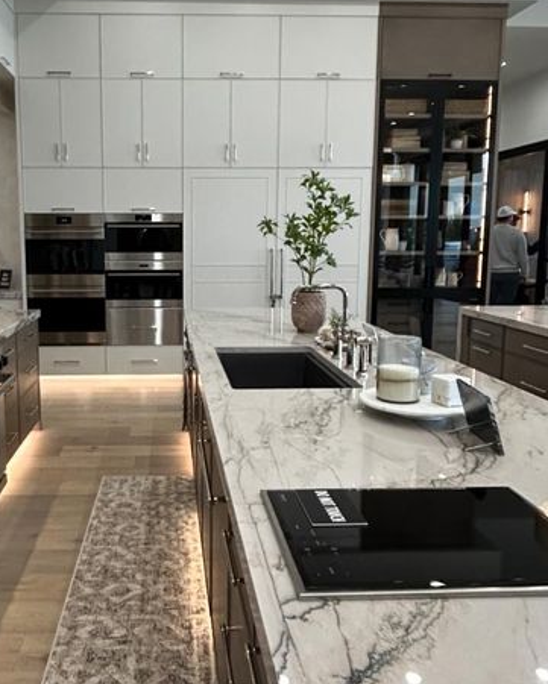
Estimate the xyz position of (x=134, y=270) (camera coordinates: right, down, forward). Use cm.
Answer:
(-121, -62, 488)

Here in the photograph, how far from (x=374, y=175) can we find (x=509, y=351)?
6.96 feet

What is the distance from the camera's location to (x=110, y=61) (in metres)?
4.55

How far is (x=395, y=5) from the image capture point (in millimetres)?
4902

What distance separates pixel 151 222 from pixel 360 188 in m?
1.78

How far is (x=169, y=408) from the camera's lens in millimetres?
4475

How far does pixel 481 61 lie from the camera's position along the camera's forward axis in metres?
5.14

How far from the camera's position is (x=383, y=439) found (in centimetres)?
144

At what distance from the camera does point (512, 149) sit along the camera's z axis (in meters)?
8.11

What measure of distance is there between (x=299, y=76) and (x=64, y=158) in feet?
6.72

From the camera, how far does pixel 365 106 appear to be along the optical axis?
500cm

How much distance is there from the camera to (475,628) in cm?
74

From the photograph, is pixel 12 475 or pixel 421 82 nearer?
pixel 12 475

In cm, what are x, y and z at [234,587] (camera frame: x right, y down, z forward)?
(-9, 49, 120)

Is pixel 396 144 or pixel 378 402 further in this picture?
pixel 396 144

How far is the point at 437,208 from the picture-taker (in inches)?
209

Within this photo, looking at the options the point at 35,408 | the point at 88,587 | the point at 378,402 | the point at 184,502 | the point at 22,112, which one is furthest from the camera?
the point at 22,112

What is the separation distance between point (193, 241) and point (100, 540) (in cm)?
291

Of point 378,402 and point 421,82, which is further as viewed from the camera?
point 421,82

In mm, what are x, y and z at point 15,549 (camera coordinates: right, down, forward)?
(-1145, 908, 2493)

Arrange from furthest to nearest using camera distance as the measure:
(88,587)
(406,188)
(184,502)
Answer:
(406,188), (184,502), (88,587)

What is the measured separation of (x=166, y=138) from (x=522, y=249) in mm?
3871

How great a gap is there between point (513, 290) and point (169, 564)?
5.33 metres
